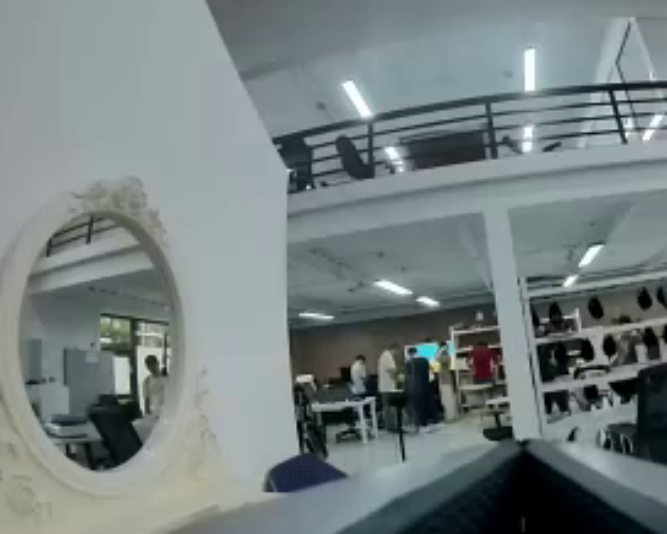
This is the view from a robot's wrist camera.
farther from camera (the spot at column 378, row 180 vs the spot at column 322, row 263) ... the spot at column 322, row 263
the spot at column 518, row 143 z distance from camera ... 299cm
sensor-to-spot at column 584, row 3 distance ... 286cm
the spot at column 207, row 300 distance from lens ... 120cm
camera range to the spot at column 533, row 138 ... 298cm
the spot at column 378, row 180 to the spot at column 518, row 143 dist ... 133cm
